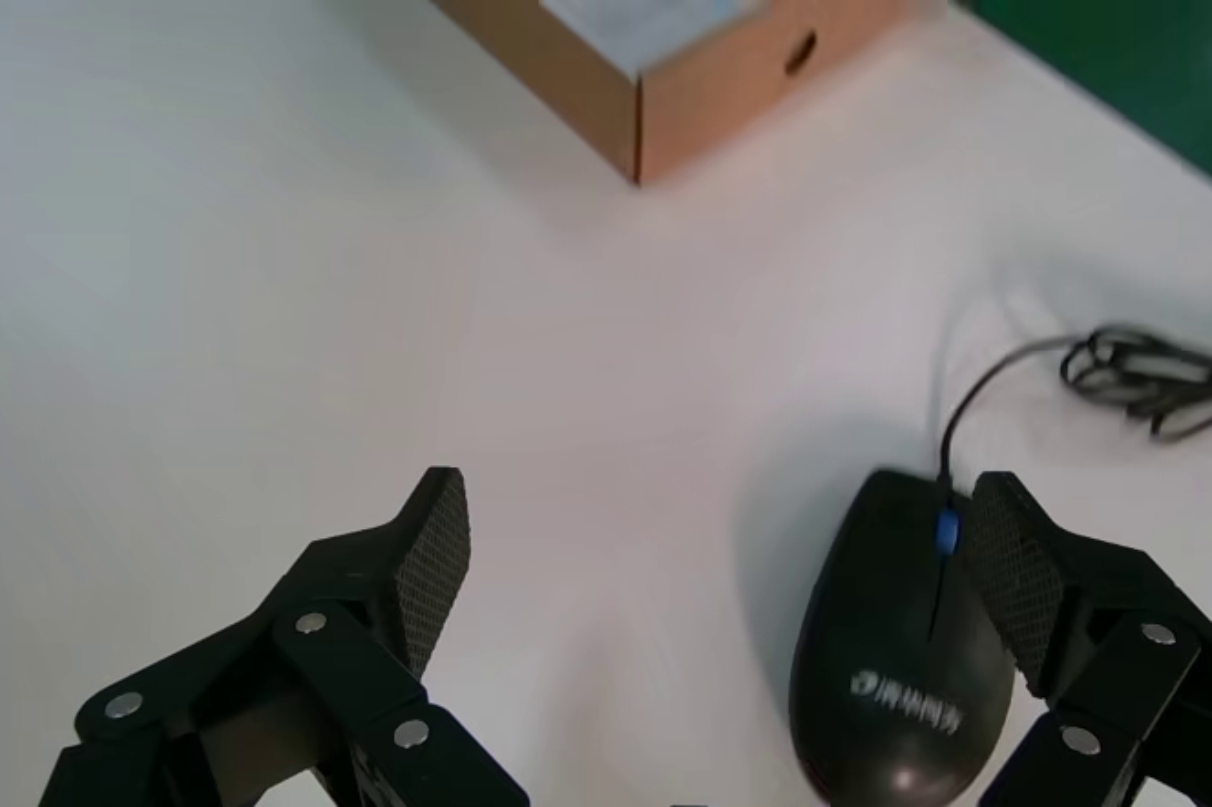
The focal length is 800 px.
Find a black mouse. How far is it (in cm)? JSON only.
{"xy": [904, 665], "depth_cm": 21.9}
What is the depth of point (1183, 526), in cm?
28.8
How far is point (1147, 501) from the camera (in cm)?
29.1
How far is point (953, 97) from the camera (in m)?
0.379
